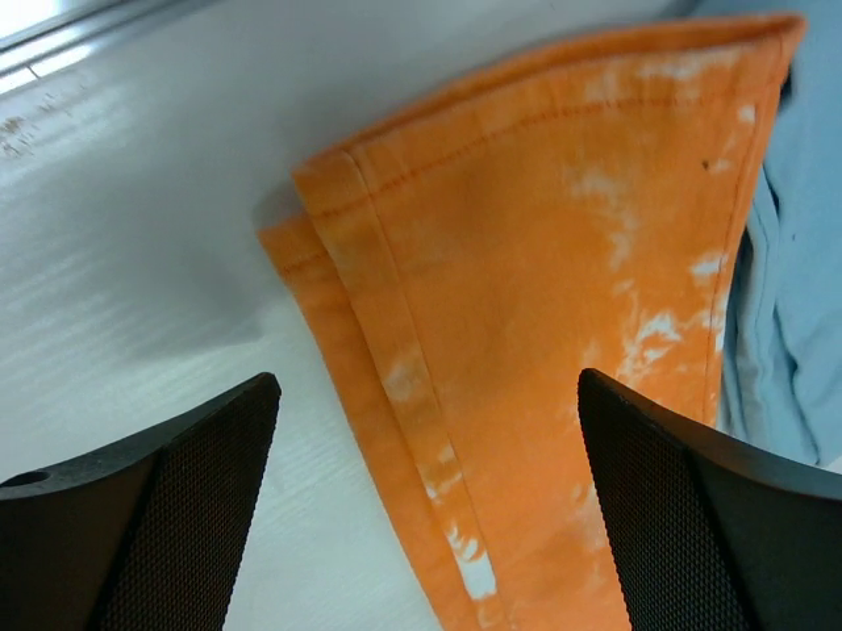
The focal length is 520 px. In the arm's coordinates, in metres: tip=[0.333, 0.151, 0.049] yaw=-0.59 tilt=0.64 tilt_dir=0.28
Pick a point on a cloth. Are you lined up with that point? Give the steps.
Cloth: pixel (782, 401)
Going straight down, the gripper lands at: (384, 340)
Gap right in the image ≈ 0.219 m
Gap up in the image ≈ -0.076 m
Image right, in the arm's axes = (cos(yaw), sin(yaw)) = (cos(-0.59), sin(-0.59)) = (0.831, -0.556)
Image up, in the arm's axes = (-sin(yaw), cos(yaw)) = (0.556, 0.831)
Move = gap right * image right + gap up * image up = 0.219 * (0.831, -0.556) + (-0.076) * (0.556, 0.831) = (0.140, -0.185) m
Target = tip + move = (0.333, 0.151) + (0.140, -0.185) = (0.473, -0.034) m
Distance to move = sqrt(0.140^2 + (-0.185)^2) = 0.232 m
Lined up (within 0.02 m)? 0.232 >= 0.02, so no
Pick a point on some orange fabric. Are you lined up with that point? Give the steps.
Orange fabric: pixel (530, 229)
Going straight down, the gripper lands at: (384, 340)
Gap right in the image ≈ 0.057 m
Gap up in the image ≈ 0.031 m
Image right, in the arm's axes = (cos(yaw), sin(yaw)) = (cos(-0.59), sin(-0.59)) = (0.831, -0.556)
Image up, in the arm's axes = (-sin(yaw), cos(yaw)) = (0.556, 0.831)
Move = gap right * image right + gap up * image up = 0.057 * (0.831, -0.556) + 0.031 * (0.556, 0.831) = (0.065, -0.006) m
Target = tip + move = (0.333, 0.151) + (0.065, -0.006) = (0.398, 0.145) m
Distance to move = sqrt(0.065^2 + (-0.006)^2) = 0.065 m
Lined up (within 0.02 m)? 0.065 >= 0.02, so no
